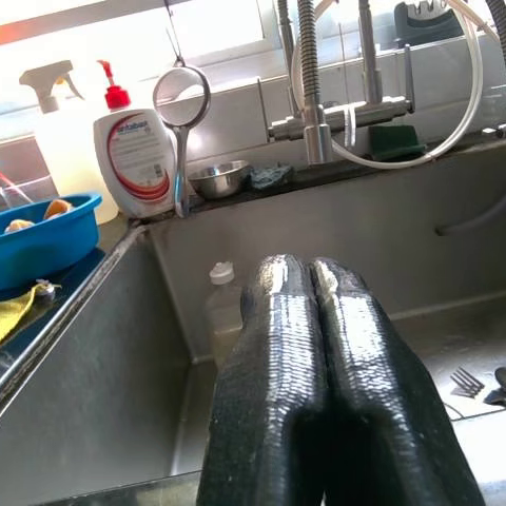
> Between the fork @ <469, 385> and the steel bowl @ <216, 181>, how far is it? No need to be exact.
15 inches
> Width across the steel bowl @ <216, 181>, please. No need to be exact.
3 inches
